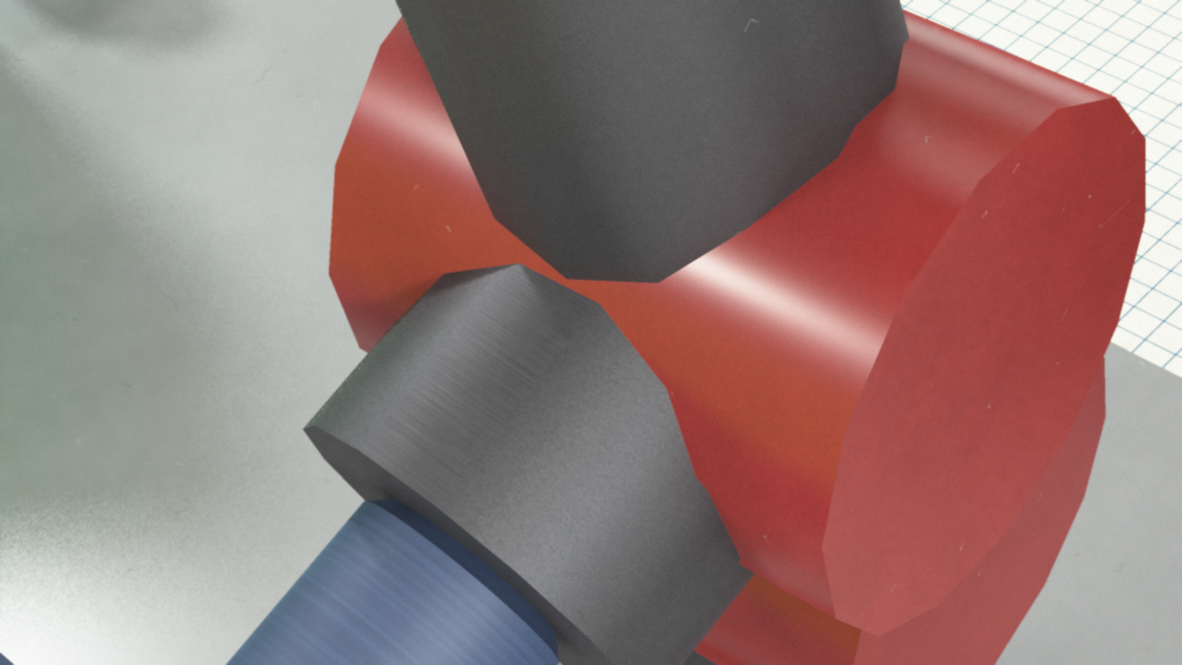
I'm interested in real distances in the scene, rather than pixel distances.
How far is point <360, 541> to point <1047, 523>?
7.2 in.
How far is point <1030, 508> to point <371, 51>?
16.9 in.
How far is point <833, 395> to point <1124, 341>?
67.1 in.
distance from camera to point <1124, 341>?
78.9 in.
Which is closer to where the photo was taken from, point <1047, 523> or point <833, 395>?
Point <833, 395>.
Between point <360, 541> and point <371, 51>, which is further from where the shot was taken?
Point <371, 51>.
